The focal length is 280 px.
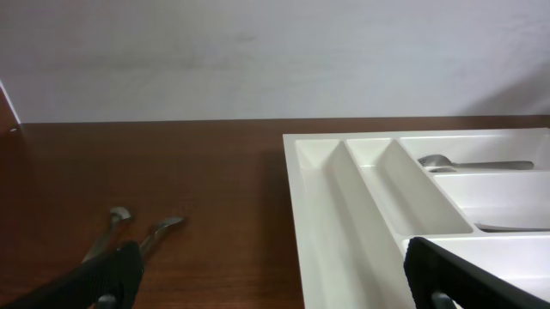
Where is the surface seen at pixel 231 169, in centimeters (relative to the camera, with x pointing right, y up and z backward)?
(-7.1, -2.3, -44.7)

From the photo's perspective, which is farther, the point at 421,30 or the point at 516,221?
the point at 421,30

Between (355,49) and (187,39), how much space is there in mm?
332

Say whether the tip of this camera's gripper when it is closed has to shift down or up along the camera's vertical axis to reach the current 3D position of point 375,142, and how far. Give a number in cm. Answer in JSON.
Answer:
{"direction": "up", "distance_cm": 5.4}

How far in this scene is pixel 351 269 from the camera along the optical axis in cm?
28.9

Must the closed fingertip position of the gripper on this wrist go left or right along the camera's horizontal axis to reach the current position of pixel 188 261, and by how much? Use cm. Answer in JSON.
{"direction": "left", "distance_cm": 9.2}

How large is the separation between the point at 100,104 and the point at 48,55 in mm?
126

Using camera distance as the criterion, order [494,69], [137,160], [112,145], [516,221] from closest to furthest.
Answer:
[516,221] < [137,160] < [112,145] < [494,69]

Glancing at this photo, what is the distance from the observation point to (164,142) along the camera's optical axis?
52.8 cm

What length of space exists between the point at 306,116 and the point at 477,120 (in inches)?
14.82

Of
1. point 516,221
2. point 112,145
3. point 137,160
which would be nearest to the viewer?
point 516,221

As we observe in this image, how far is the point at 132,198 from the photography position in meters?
0.387

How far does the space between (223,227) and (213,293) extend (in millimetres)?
86

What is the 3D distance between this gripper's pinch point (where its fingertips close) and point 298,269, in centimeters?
21.1

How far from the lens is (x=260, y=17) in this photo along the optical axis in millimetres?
529

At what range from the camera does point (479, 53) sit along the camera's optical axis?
0.566m

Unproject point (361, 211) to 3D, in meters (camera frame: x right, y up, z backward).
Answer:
(0.102, -0.067, -0.333)

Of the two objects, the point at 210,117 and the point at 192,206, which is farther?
the point at 210,117

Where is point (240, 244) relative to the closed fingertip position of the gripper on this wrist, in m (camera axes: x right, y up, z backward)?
(-0.039, -0.067, -0.221)

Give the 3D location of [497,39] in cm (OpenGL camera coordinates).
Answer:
(44.5, 23.2, -55.5)

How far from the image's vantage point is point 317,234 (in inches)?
13.02

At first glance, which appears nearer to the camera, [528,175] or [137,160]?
[528,175]

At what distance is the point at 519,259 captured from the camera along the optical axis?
0.884ft

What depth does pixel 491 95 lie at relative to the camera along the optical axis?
60.7cm

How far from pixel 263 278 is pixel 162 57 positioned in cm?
47.3

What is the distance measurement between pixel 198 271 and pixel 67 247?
0.160 metres

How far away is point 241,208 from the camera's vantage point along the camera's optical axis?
36.8cm
